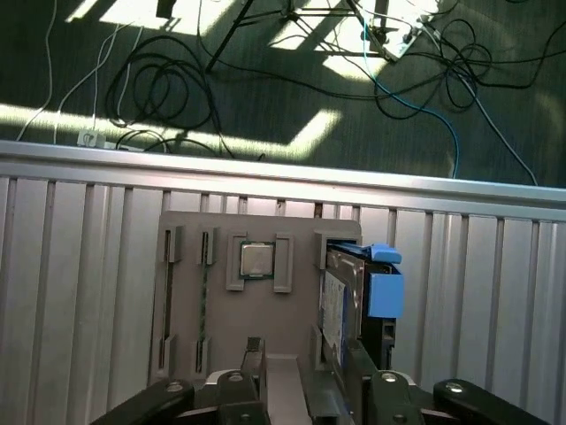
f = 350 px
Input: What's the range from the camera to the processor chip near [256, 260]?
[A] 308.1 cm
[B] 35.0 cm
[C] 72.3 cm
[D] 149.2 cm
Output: [B]
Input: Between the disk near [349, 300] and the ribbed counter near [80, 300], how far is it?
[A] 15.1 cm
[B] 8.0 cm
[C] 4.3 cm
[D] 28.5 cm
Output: [D]
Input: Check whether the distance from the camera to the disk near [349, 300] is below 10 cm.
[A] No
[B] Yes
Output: [A]
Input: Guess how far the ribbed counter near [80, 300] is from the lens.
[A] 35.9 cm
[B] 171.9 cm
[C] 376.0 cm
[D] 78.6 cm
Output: [A]
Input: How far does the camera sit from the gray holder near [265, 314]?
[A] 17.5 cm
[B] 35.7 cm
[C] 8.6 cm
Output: [B]
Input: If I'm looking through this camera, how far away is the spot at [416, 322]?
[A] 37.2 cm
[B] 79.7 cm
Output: [A]
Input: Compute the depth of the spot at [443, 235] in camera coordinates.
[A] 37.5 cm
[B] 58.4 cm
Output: [A]
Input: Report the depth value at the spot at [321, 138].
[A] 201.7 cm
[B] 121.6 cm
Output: [B]
